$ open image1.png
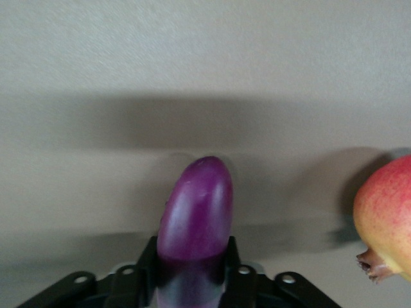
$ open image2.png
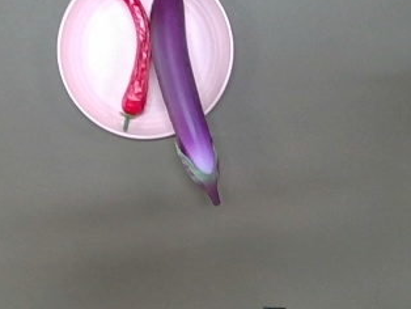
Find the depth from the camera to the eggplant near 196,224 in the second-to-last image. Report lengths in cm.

12.2 centimetres

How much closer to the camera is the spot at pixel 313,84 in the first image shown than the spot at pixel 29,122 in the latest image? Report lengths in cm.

43.3 centimetres

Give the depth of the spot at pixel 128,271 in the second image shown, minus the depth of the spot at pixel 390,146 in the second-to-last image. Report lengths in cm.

44.8 centimetres

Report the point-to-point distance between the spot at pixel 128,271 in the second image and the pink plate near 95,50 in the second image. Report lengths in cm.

26.8 centimetres

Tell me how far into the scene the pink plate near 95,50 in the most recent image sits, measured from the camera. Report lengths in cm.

56.6 centimetres

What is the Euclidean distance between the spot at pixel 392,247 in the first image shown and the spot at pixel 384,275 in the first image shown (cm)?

2.5 centimetres

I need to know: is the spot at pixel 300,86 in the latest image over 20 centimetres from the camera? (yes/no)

yes

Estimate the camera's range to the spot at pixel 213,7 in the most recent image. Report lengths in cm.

55.9 centimetres

